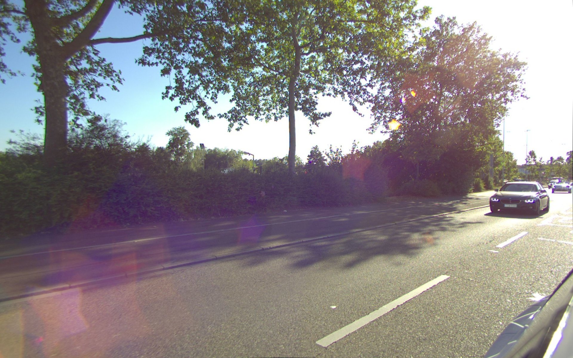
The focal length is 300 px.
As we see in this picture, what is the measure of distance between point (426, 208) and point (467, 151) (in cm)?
1479

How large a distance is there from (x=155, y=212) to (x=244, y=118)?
8.70 m

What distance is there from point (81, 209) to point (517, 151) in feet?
245

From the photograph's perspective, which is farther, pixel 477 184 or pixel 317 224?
pixel 477 184

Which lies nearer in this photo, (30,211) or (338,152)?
(30,211)

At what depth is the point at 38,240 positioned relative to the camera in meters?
6.41

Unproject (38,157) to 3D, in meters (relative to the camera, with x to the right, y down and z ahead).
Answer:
(-7.16, -0.51, 8.66)

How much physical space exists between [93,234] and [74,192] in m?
1.30

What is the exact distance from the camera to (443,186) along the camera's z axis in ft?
81.9

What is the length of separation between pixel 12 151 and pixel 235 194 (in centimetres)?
642

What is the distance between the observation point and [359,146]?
17559 mm

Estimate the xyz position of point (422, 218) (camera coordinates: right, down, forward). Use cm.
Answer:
(537, 160, 1140)

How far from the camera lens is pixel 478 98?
22699 mm

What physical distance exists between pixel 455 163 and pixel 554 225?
1735 centimetres

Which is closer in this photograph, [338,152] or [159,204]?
[159,204]

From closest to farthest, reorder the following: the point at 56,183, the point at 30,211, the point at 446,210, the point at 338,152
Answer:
the point at 30,211 < the point at 56,183 < the point at 446,210 < the point at 338,152

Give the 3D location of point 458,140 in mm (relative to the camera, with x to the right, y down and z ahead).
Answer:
(14948, -2865, 25228)

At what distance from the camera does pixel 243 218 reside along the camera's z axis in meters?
10.1

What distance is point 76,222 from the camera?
7.71 m

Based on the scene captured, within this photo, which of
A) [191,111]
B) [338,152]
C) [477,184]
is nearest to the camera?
[191,111]

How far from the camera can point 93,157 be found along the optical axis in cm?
860

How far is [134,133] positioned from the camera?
9512 mm

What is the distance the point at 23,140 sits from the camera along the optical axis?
8.70m
